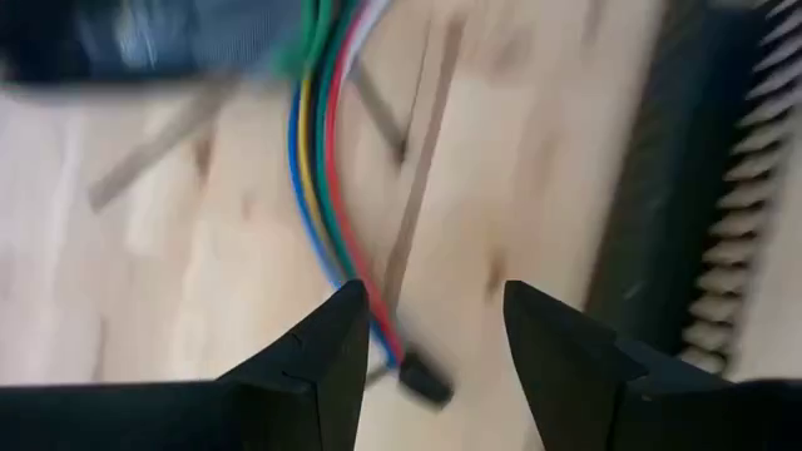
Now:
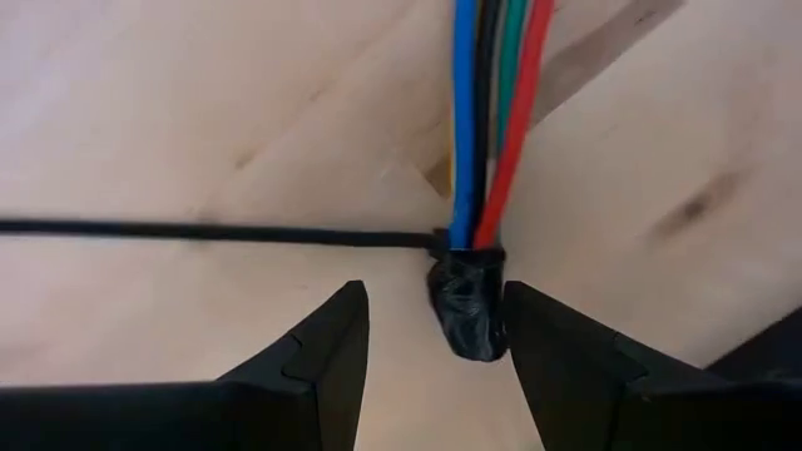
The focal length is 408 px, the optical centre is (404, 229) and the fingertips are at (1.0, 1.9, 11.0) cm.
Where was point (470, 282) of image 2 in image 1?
[414, 369]
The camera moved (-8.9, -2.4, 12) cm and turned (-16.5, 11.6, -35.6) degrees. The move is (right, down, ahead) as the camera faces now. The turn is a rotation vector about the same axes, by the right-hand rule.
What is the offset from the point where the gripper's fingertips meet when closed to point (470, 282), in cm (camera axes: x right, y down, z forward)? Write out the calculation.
Match in image 1: (414, 369)
Lens distortion: small
Without the rotation = (414, 369) rotated by (16.5, -11.6, 35.6) degrees = (289, 211)
Shift in x = 289 − 470 = -181 px
Pixels from centre = 289 − 404 = -115 px
Depth = (focal length × move right − pixels from centre × move ahead) ÷ shift = (408 × (-8.9) − (-115) × 12) ÷ (-181) = (-3631.2 − (-1380)) ÷ (-181) = -2251.2 ÷ (-181) = 12.4 cm
Right of the camera = (x − centre x) × depth ÷ focal length = (470 − 404) × 12.4 ÷ 408 = 2.0 cm
Down from the camera = (y − centre y) × depth ÷ focal length = (282 − 229) × 12.4 ÷ 408 = 1.6 cm
From the fingertips = (right, down, depth) − fingertips = (2.0, 1.6, 12.4) − (1.0, 1.9, 11.0) = (1.0, -0.3, 1.4) cm
If I closed now, would that point be between the fingertips? maybe
